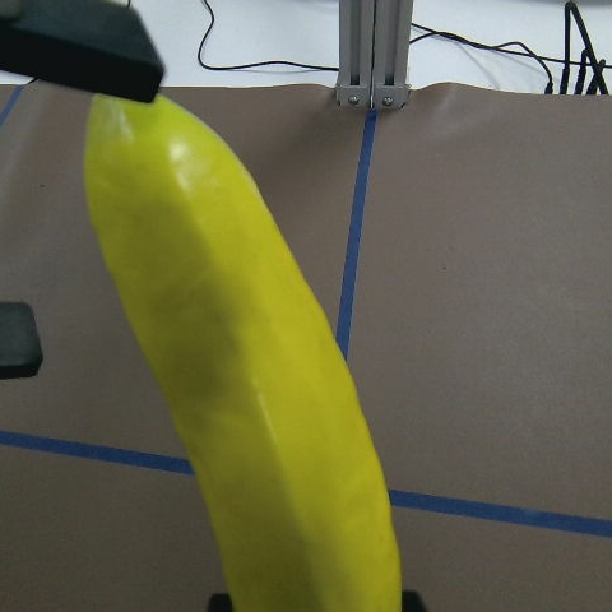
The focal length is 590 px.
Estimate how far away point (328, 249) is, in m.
0.492
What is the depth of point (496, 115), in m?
0.552
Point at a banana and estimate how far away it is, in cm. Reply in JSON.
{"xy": [227, 319], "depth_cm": 11.6}
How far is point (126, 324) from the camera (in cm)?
47.6
